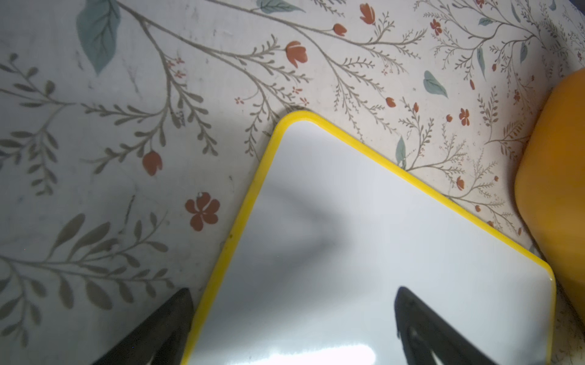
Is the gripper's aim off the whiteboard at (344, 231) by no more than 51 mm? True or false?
True
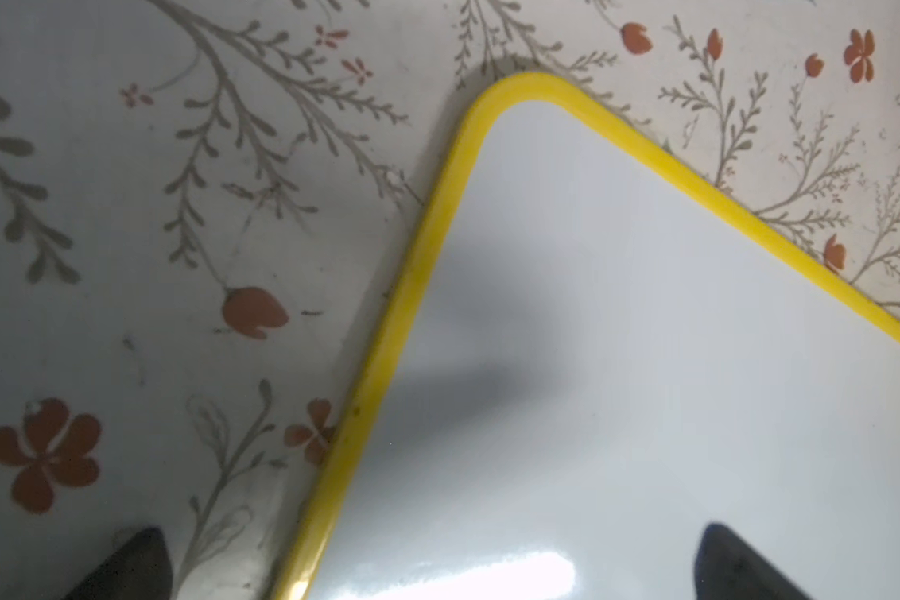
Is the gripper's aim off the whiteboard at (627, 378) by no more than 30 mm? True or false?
False
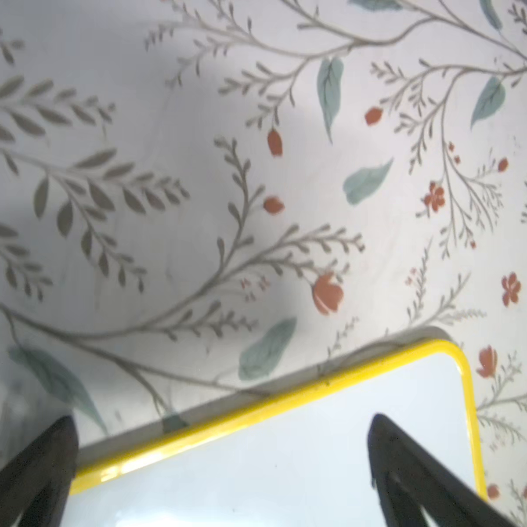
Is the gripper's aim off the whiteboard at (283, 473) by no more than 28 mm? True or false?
False
